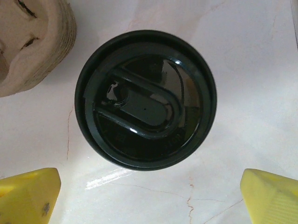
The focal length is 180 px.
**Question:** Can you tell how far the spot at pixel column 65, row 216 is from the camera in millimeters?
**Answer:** 255 millimeters.

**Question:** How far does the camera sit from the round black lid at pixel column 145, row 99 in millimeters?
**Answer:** 100 millimeters.

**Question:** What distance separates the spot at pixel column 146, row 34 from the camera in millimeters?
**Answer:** 104 millimeters.

